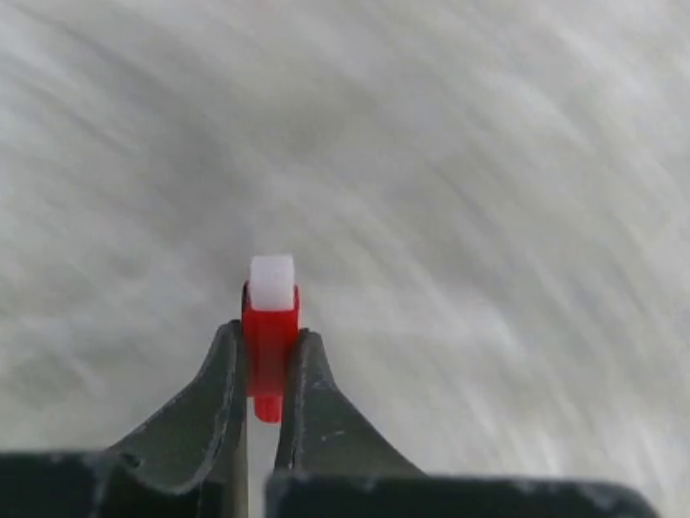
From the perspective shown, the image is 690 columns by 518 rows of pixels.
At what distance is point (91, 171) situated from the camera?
0.158 m

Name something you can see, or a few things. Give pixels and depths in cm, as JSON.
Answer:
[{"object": "red pen cap", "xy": [268, 333], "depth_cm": 13.4}]

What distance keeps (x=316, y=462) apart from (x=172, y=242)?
0.111 metres

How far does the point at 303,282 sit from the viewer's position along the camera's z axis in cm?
19.5

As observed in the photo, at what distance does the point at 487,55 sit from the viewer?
0.189 metres

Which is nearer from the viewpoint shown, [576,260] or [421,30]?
[421,30]

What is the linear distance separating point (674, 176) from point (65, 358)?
212 millimetres

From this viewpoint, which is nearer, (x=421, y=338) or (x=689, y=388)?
(x=421, y=338)

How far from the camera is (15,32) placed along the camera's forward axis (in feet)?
0.460

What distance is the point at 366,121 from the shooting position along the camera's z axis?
0.182 meters

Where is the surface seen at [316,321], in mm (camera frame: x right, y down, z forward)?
(-9, 20, 202)

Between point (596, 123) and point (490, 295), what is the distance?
0.065 metres

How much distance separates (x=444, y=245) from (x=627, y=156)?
0.072m

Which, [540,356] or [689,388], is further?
[689,388]

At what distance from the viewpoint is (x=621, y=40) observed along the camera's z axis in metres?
0.204

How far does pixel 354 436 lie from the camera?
0.086 meters

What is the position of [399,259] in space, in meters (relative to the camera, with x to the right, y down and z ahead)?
(0.017, 0.000, 0.205)

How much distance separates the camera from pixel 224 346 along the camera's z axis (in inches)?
4.85
